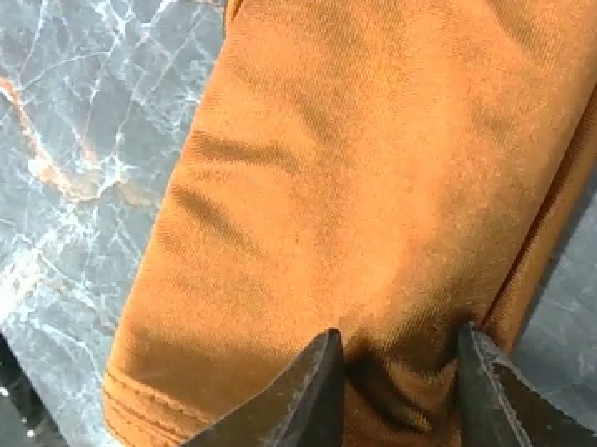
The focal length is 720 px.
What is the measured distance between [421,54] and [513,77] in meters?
0.021

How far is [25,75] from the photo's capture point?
21.7 cm

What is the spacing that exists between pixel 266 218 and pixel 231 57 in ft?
0.128

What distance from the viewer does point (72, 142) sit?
20.8cm

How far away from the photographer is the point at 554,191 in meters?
0.139

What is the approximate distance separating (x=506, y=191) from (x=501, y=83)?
0.070 feet

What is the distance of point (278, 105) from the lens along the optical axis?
0.553ft

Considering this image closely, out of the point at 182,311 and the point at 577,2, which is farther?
the point at 182,311

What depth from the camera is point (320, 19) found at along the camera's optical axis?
0.163 meters

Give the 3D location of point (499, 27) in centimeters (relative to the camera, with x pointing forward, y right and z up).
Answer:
(14.1, 4.0, 3.9)

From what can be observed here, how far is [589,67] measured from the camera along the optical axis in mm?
133

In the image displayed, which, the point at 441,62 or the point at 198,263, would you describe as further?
the point at 198,263

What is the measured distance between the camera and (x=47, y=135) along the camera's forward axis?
21.3 centimetres

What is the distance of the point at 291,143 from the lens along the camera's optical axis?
0.167m

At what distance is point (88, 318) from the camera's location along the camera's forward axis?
0.670 feet

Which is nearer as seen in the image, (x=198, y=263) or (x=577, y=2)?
(x=577, y=2)

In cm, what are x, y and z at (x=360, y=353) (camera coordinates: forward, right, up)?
(15.3, 1.4, -2.8)

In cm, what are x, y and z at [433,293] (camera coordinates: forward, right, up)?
(14.5, 2.8, -1.4)

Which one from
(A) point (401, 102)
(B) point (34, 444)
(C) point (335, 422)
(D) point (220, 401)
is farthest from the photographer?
(B) point (34, 444)

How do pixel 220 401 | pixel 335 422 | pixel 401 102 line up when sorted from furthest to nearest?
pixel 220 401 → pixel 401 102 → pixel 335 422

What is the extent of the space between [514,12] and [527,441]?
0.293 ft

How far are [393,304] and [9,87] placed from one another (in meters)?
0.135

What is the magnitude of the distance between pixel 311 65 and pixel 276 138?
0.72 inches
